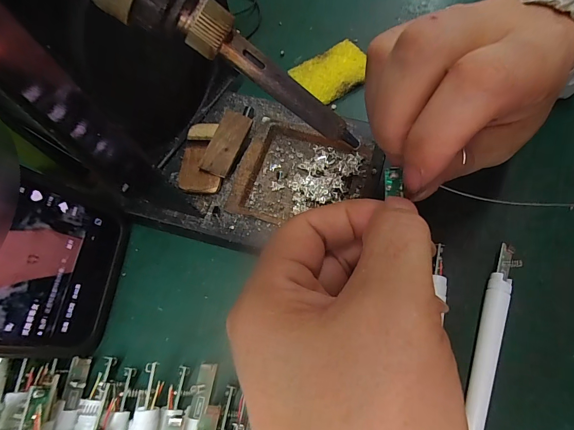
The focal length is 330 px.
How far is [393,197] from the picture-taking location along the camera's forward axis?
124mm

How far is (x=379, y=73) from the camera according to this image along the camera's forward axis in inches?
4.62

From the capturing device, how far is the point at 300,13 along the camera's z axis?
0.274m

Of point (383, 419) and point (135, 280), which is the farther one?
point (135, 280)

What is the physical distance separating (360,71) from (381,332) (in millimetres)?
212

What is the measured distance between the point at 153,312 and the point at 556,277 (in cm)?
22.6

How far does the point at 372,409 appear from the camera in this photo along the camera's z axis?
0.218 feet

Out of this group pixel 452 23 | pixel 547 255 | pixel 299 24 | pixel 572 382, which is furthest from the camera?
pixel 299 24

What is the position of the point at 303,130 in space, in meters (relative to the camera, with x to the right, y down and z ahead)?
(0.012, -0.054, 0.213)

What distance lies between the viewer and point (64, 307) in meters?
0.171

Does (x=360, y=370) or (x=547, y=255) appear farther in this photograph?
(x=547, y=255)

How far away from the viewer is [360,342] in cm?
7.4

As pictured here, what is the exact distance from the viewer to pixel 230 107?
0.226 m

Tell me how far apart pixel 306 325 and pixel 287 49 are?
231 millimetres

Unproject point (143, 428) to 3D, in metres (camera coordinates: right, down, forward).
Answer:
(-0.058, 0.089, 0.146)

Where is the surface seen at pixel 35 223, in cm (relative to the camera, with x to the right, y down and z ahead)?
(-11.2, 0.4, 16.5)

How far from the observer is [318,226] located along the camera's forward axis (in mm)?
129

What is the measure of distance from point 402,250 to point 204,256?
0.137 m

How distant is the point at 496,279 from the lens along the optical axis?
166mm

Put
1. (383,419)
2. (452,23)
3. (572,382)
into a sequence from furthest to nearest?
(572,382), (452,23), (383,419)

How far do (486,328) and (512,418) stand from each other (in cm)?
4.2

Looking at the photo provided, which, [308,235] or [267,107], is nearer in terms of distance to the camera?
[308,235]

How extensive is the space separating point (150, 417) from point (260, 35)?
260 mm
